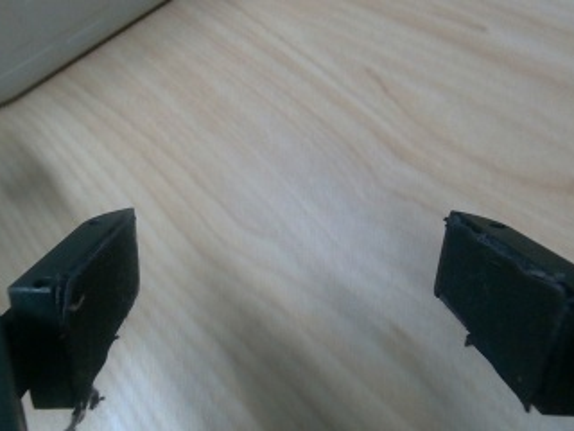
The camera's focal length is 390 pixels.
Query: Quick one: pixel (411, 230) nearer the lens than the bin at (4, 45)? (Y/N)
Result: Y
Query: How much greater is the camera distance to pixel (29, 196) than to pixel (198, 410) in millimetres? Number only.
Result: 45
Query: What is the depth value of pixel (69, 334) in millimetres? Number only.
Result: 63
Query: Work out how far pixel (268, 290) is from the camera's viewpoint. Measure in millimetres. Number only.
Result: 137
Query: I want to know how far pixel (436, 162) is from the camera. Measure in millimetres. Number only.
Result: 161
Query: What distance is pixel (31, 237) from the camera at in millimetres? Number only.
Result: 153
